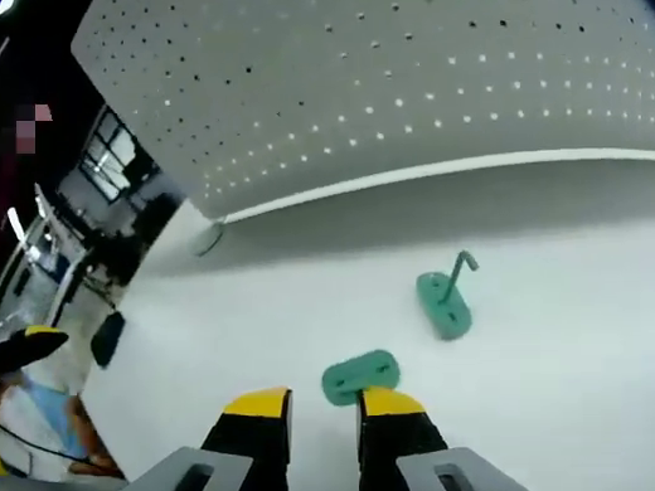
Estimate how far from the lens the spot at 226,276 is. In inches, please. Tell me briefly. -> Roughly 10.7 inches.
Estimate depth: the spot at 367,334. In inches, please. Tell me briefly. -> It's 6.2 inches away.
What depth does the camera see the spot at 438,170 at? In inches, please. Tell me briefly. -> The spot at 438,170 sits about 8.9 inches away.
